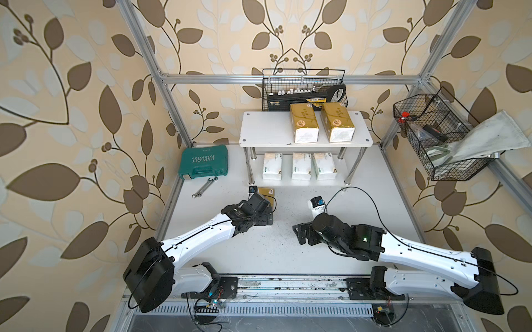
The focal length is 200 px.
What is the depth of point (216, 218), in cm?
55.5
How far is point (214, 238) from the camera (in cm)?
51.1
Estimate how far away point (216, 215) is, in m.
0.57
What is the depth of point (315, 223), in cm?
56.6
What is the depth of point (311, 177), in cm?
98.3
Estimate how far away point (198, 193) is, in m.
1.02
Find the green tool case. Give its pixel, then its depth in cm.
(211, 161), 108.8 cm
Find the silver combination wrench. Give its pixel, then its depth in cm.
(198, 194), 101.2 cm
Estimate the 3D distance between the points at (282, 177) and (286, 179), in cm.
2.7
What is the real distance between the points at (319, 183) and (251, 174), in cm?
32.9
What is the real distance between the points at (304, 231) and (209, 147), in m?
0.75
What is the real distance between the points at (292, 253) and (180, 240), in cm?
50.7
